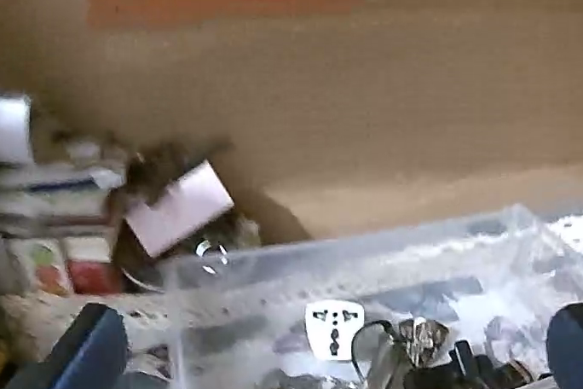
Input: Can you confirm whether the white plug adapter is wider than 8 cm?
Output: no
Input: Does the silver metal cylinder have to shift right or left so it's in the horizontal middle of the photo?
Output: left
